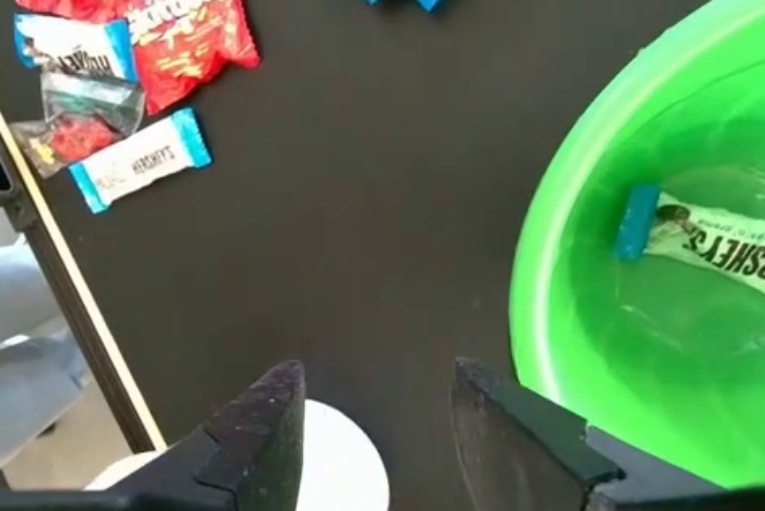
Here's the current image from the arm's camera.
Must the end effector translate rightward to align with the red sweet near <190, 33>? Return a boolean.
false
how far do the fingers have to go forward to get to the red sweet near <190, 33>
Use millimeters. Answer in a sentence.
Depth-wise, along the approach, the red sweet near <190, 33> lies in front of the fingers by 232mm.
